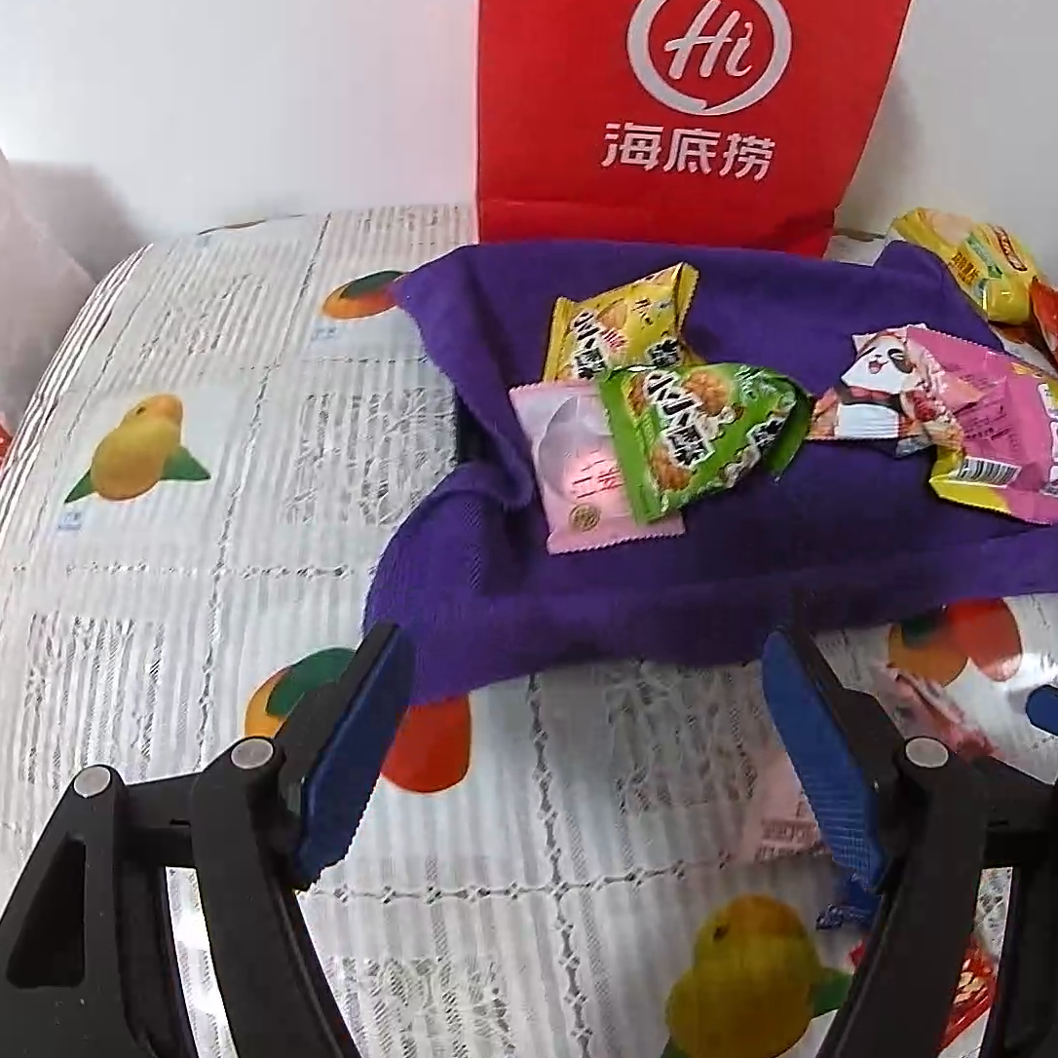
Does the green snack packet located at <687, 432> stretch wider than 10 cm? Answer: no
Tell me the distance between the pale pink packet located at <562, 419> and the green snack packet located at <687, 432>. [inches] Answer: 2.1 in
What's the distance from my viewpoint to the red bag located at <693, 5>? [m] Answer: 0.214 m
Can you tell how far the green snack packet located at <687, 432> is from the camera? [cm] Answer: 22.2 cm
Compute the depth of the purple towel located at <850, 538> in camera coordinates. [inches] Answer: 9.6 in
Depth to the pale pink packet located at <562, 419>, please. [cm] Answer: 24.5 cm
